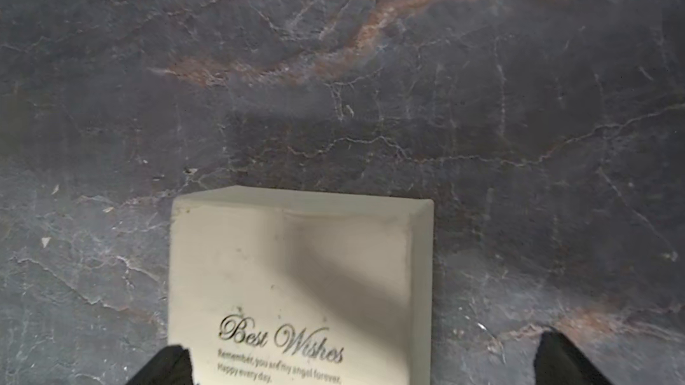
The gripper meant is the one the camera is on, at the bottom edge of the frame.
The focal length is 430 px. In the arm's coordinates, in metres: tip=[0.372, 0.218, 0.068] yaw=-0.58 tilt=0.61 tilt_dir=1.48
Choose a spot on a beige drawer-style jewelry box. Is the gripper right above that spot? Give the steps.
Beige drawer-style jewelry box: pixel (296, 328)
Where the gripper would land: (383, 344)
Offset right in the picture ≈ -0.025 m
Offset up in the picture ≈ 0.002 m
Picture right, in the arm's axes = (cos(yaw), sin(yaw)) = (cos(-0.58), sin(-0.58)) = (0.836, -0.548)
Picture up, in the arm's axes = (-sin(yaw), cos(yaw)) = (0.548, 0.836)
Move = offset right × picture right + offset up × picture up = -0.025 × (0.836, -0.548) + 0.002 × (0.548, 0.836) = (-0.020, 0.015) m
New position = tip + move = (0.372, 0.218) + (-0.020, 0.015) = (0.352, 0.233) m
Distance to move = √((-0.020)² + 0.015²) = 0.025 m
Lined up (within 0.02 m)? 0.025 ≥ 0.02, so no
